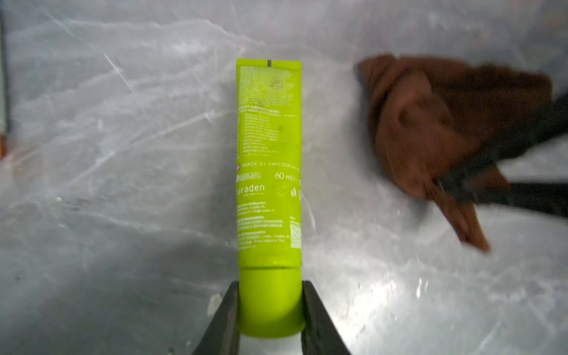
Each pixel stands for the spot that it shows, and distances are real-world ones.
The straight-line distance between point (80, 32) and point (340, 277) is 31.0 cm.
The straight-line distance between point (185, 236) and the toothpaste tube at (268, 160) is 9.0 cm.
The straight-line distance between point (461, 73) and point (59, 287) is 33.7 cm.
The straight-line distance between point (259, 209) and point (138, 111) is 15.0 cm.
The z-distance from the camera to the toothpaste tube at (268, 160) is 10.0 cm.
